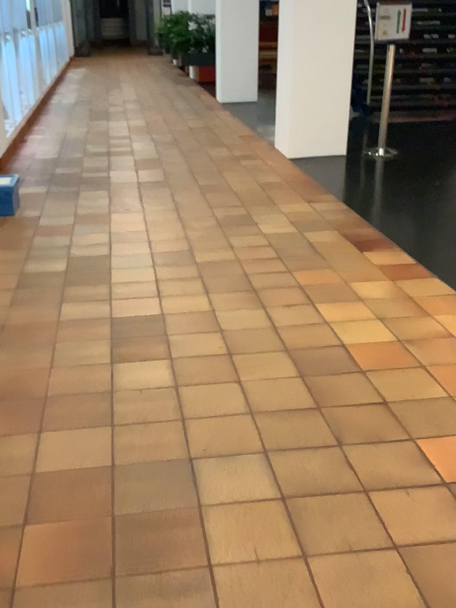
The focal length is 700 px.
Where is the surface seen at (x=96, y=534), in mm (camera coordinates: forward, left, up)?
(1938, 371, -649)

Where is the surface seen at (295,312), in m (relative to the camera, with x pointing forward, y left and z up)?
(3.41, -0.33, -0.04)

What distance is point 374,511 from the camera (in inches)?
79.6

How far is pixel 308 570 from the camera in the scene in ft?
5.91

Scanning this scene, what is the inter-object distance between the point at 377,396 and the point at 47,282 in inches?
78.8

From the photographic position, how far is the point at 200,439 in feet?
7.83

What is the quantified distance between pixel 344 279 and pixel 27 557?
8.05 feet

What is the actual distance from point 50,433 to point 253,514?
82 cm

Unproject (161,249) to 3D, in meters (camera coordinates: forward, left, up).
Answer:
(4.34, 0.41, 0.34)

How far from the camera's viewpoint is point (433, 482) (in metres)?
2.15

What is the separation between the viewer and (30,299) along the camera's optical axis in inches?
141

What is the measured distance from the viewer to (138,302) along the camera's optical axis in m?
3.54

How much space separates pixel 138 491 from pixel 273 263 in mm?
2224

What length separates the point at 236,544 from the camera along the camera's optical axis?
1894 mm

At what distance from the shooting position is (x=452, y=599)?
171 cm

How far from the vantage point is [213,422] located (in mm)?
2482

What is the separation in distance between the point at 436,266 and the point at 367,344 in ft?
4.02
